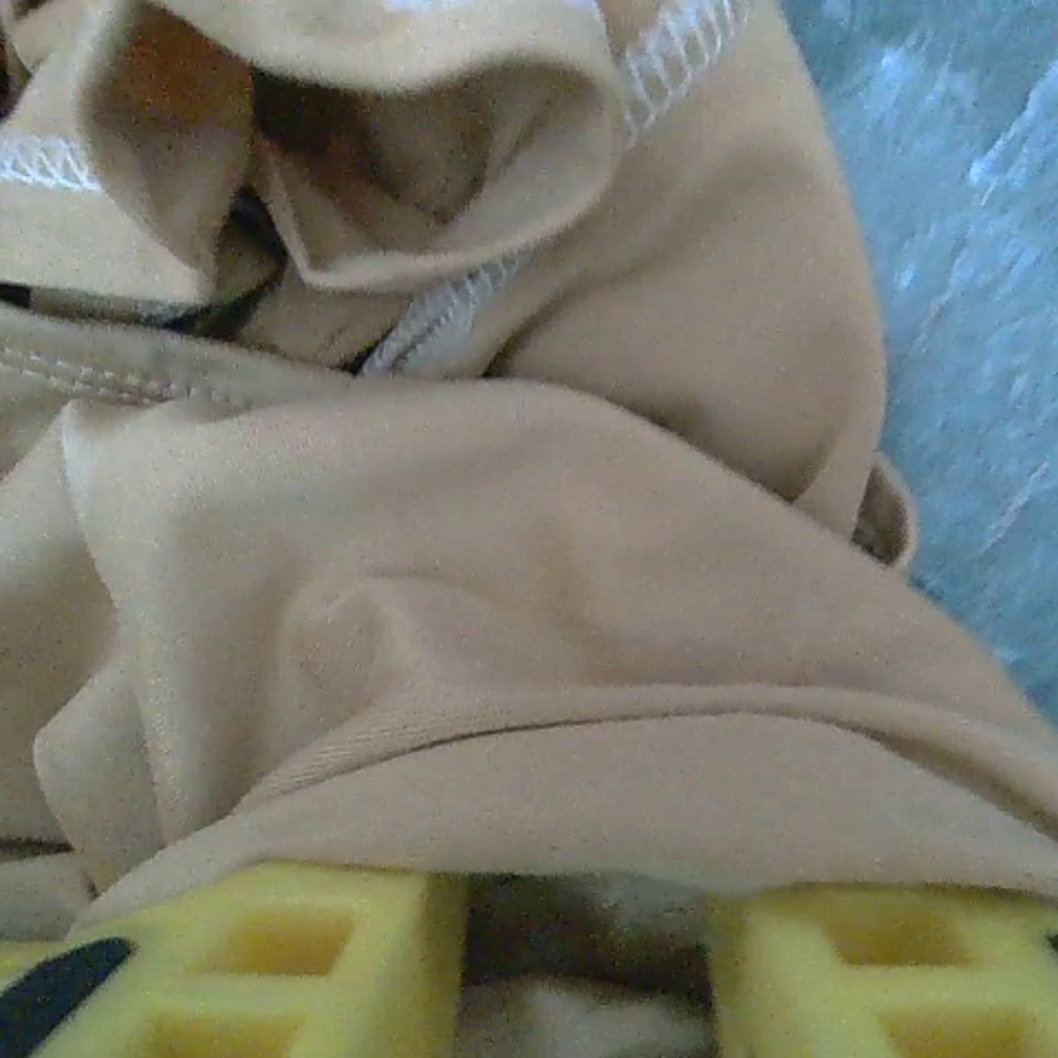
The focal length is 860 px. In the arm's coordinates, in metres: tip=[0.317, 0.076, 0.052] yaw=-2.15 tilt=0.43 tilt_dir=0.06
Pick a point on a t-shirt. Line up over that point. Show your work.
T-shirt: at (530, 618)
Spot straight below the gripper: (585, 846)
Gap right in the picture ~ -0.005 m
Gap up in the picture ~ 0.026 m
Picture right, in the arm's axes = (cos(yaw), sin(yaw)) = (cos(-2.15), sin(-2.15)) = (-0.547, -0.837)
Picture up, in the arm's axes = (-sin(yaw), cos(yaw)) = (0.837, -0.547)
Move = gap right * picture right + gap up * picture up = -0.005 * (-0.547, -0.837) + 0.026 * (0.837, -0.547) = (0.024, -0.010) m
Target = tip + move = (0.317, 0.076) + (0.024, -0.010) = (0.341, 0.066) m
Distance to move = sqrt(0.024**2 + (-0.010)**2) = 0.026 m
Lined up to begin with (within 0.02 m)? 0.026 >= 0.02, so no
